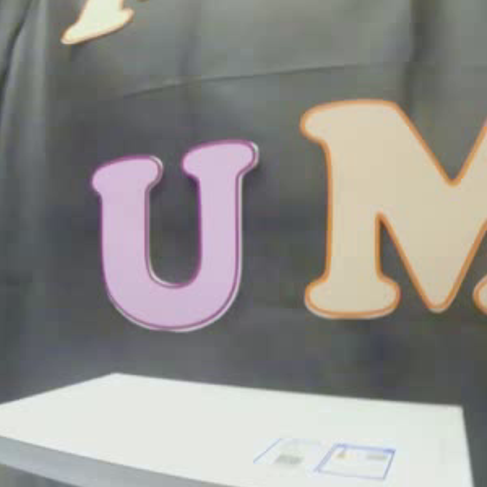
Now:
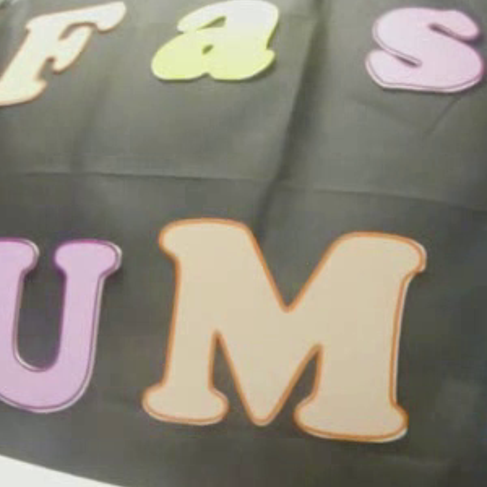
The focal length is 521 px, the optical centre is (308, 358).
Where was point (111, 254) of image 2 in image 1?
[247, 151]
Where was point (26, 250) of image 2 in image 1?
[149, 165]
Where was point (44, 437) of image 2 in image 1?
[199, 352]
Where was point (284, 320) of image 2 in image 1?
[452, 195]
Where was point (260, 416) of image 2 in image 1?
[436, 301]
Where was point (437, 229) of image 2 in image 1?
out of view
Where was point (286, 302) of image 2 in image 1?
[451, 176]
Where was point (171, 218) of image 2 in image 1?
[311, 104]
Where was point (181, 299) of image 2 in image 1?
[335, 184]
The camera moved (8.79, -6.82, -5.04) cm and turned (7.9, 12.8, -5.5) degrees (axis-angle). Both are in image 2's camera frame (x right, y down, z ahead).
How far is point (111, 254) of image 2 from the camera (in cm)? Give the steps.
In image 1: (247, 151)
Lens distortion: too large to triangulate
Depth by eye ≈ 74.4 cm
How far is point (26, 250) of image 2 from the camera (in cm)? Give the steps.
In image 1: (149, 165)
Lens distortion: too large to triangulate
Depth by eye ≈ 75.4 cm
